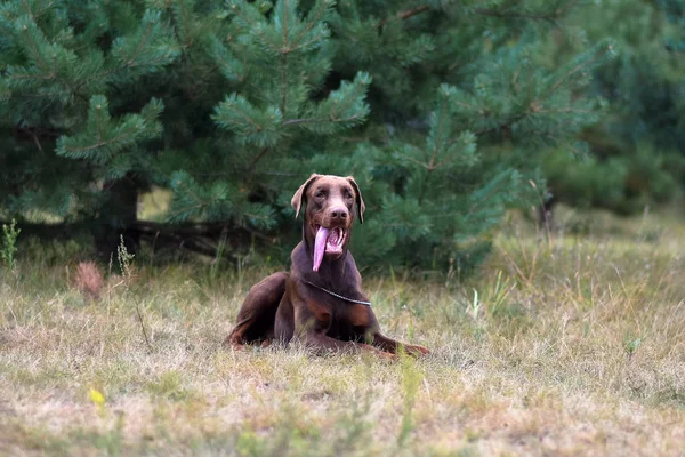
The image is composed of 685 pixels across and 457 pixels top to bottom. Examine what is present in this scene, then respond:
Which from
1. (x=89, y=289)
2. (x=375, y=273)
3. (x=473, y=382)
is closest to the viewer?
(x=473, y=382)

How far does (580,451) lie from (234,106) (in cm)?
598

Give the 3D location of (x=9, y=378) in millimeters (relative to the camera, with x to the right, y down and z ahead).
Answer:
(-1513, 683, 8430)

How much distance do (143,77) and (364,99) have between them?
2.38 metres

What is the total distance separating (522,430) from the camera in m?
7.30

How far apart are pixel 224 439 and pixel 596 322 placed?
18.5 ft

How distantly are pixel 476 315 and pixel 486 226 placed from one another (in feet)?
6.97

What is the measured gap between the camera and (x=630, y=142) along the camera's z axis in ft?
84.5

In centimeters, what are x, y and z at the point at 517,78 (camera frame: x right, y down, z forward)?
(142, -122, 1502)

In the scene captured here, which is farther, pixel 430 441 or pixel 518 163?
pixel 518 163

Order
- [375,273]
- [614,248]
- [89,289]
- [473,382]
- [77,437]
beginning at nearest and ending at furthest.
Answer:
1. [77,437]
2. [473,382]
3. [89,289]
4. [375,273]
5. [614,248]

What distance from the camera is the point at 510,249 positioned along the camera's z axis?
55.0 ft

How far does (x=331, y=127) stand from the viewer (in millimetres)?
13039

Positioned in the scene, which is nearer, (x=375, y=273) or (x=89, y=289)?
(x=89, y=289)

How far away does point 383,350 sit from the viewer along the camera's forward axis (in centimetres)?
1002

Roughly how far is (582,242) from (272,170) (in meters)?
4.59

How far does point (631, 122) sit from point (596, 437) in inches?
681

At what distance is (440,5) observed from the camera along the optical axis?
48.1 ft

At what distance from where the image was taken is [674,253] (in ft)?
56.6

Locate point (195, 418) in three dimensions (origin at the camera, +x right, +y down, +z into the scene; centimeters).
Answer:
(-57, 74, 722)

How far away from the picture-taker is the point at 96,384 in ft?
27.2

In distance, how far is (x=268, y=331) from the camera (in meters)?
11.1
